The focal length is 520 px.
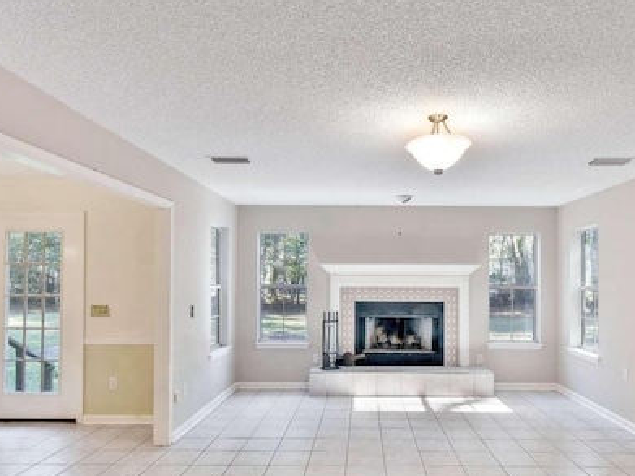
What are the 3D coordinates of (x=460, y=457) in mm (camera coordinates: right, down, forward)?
(1155, 1770, 4110)

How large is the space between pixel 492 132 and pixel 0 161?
3979 millimetres

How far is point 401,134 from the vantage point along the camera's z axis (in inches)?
138

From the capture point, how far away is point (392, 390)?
6376 millimetres

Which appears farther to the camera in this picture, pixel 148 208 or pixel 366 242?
pixel 366 242

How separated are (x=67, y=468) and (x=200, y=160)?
2601mm

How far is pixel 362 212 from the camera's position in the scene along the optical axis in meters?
6.96

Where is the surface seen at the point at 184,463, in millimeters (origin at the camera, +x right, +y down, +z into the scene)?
(-1033, 1764, 4064)

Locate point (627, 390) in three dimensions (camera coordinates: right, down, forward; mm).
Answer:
(3018, 1486, 4915)

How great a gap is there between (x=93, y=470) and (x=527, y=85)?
3938 mm

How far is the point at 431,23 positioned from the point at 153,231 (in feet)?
13.2

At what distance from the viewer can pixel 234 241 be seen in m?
6.96

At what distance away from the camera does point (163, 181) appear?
14.9 feet

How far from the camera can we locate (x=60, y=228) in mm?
5350

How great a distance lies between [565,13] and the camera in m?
1.92

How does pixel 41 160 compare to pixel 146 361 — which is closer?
pixel 41 160

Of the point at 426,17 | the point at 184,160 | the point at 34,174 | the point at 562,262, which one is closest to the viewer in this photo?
the point at 426,17

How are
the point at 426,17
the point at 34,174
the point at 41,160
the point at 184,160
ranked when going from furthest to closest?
1. the point at 34,174
2. the point at 184,160
3. the point at 41,160
4. the point at 426,17

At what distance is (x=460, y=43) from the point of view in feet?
7.14

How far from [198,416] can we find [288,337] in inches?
77.7

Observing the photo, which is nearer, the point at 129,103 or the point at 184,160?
the point at 129,103

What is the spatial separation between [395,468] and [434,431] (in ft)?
3.65

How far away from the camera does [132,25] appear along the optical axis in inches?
82.8
